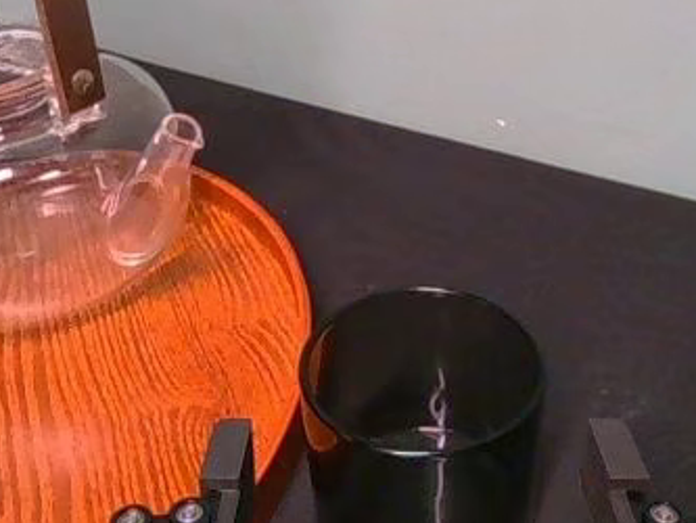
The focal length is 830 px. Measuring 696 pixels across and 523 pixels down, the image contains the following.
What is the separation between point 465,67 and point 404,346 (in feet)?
0.75

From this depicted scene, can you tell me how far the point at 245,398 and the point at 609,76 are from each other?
0.24 meters

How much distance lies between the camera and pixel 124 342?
32.7 centimetres

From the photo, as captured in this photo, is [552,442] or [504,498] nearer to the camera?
[504,498]

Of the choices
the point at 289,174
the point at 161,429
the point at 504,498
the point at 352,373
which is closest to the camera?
the point at 504,498

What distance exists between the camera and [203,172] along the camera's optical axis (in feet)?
1.34

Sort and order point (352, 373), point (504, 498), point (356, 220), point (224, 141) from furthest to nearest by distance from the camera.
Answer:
point (224, 141) → point (356, 220) → point (352, 373) → point (504, 498)

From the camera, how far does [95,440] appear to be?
0.28 metres

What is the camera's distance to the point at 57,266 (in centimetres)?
31.1

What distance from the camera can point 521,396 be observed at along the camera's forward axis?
0.23m

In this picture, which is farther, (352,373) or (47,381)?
(47,381)

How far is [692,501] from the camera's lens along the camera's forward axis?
0.25 meters

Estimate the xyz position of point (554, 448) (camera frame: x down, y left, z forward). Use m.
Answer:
(0.061, -0.068, 0.271)

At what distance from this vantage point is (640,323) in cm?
32.0

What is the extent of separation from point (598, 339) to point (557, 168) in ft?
0.45

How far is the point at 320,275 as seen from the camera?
36.0 cm

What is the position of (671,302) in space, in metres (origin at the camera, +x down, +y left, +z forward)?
(0.016, -0.131, 0.329)

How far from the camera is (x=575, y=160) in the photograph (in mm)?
428

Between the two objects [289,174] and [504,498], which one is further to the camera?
[289,174]

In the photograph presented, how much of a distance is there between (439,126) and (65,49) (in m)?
0.24

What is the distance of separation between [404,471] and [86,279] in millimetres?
166

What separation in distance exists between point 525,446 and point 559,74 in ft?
0.82

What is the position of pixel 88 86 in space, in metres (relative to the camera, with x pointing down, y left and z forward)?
(-0.063, 0.093, 0.297)
